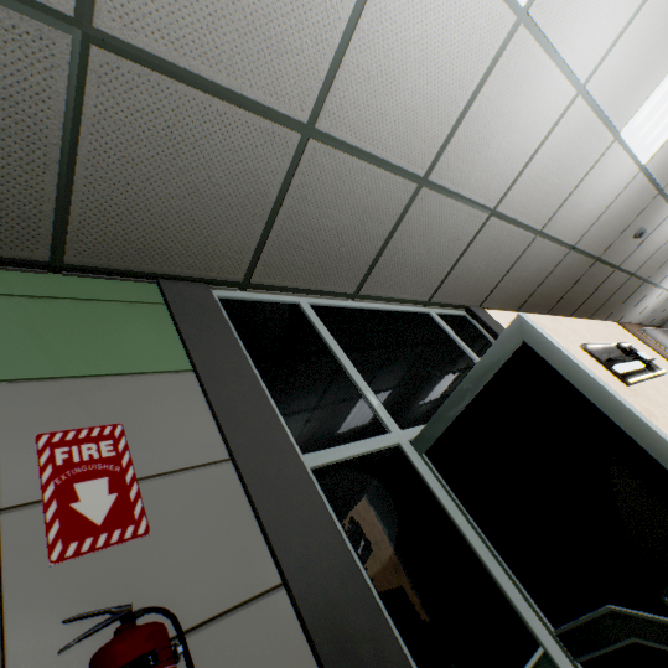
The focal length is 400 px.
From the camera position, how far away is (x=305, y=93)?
77.0 inches

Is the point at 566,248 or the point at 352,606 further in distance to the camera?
the point at 566,248

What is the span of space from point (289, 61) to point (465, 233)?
212 cm

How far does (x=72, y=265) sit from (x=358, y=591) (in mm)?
1943

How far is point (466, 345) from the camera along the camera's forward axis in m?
3.78

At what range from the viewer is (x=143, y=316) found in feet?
6.56

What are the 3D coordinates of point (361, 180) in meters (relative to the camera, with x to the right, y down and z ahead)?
(0.17, -0.95, 2.48)

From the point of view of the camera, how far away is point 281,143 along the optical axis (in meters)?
2.07

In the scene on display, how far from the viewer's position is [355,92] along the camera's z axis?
2.08 meters

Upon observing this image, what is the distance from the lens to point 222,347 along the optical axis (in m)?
2.05

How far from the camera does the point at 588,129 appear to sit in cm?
330

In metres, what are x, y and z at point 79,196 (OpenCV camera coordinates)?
(-1.12, -0.60, 1.77)

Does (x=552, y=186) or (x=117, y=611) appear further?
(x=552, y=186)

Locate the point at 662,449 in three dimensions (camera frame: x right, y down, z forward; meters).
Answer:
(1.14, 0.40, 1.35)

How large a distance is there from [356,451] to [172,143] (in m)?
1.68

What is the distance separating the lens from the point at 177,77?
1.67 m

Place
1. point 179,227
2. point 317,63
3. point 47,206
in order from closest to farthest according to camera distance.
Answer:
point 47,206 < point 317,63 < point 179,227

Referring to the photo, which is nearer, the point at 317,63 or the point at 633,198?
the point at 317,63

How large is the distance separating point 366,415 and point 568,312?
218 inches

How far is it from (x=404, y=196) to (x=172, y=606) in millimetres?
2567

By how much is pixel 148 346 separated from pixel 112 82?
3.52ft

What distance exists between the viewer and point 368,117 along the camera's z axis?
2.21 m

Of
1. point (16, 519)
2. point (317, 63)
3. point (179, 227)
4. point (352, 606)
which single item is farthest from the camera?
point (179, 227)
